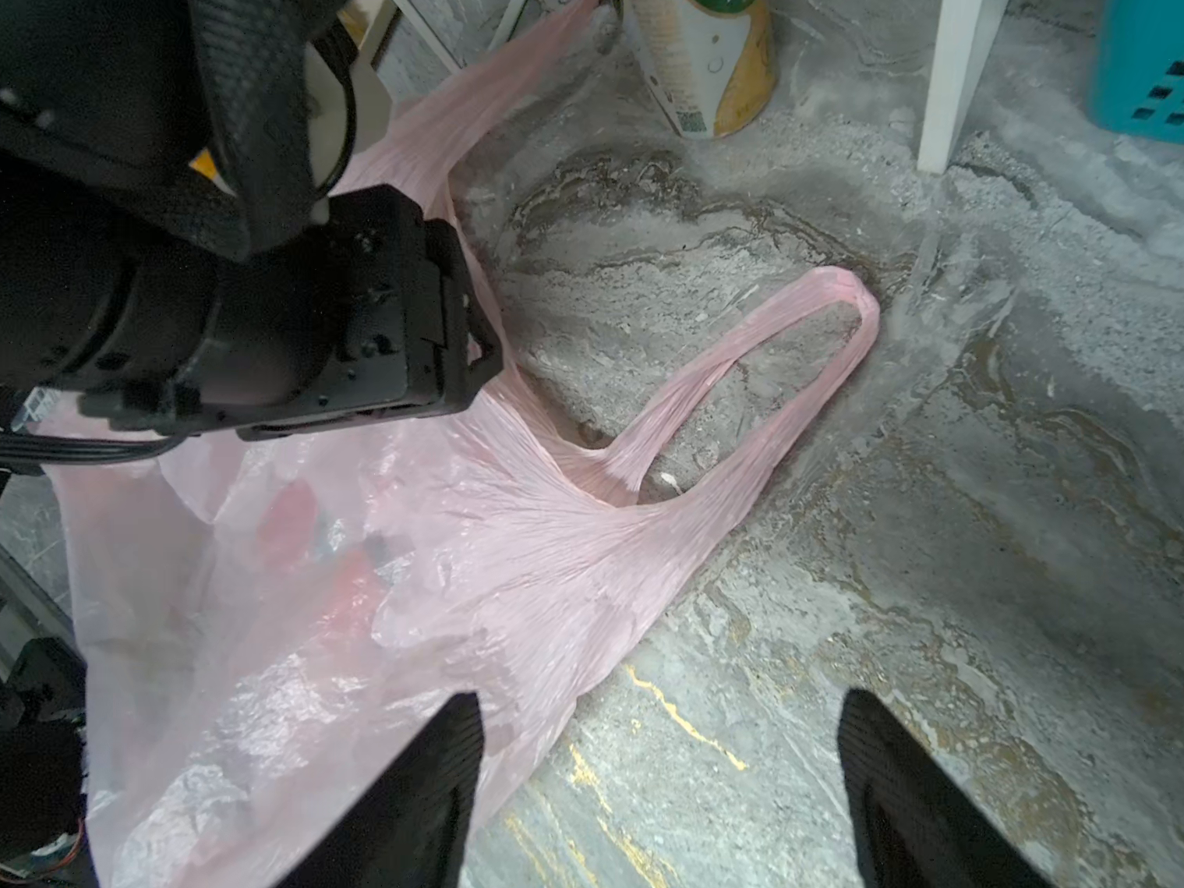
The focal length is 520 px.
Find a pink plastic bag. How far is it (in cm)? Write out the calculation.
Location: (440, 560)
Opposite edges: (89, 739), (879, 317)
Size in pixels = sqrt((879 - 89)**2 + (739 - 317)**2) = 896 px
Real size ~ 48.5 cm
Depth = focal length * real size / size in pixels = 520 * 48.5 / 896 = 28.1 cm
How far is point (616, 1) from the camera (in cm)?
21.5
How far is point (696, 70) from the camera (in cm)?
23.1
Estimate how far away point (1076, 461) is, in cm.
20.0
